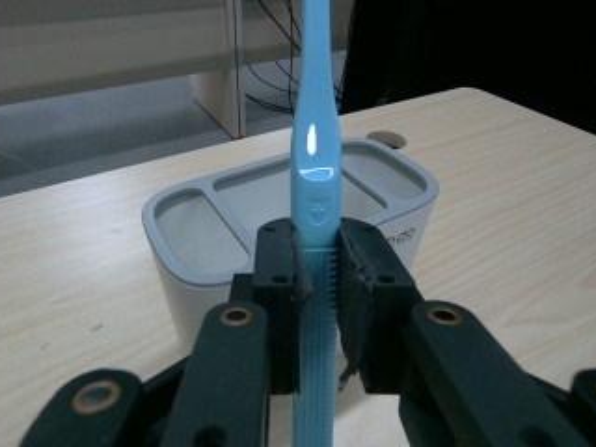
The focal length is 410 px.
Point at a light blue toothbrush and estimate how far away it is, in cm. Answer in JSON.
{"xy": [313, 133], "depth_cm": 8.9}
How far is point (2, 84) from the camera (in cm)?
129.7
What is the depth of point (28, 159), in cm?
166.5
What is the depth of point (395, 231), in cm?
20.2
